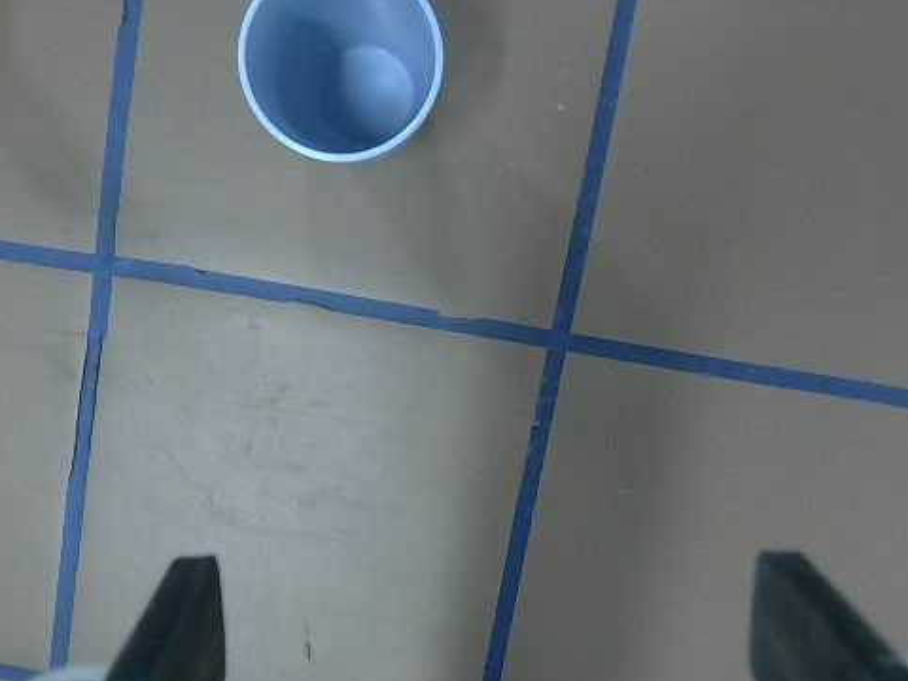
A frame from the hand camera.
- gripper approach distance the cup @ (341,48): 12.0 inches
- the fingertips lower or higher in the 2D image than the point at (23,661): higher
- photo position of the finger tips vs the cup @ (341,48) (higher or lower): lower
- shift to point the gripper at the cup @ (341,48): 2.3 inches left; 5.1 inches up
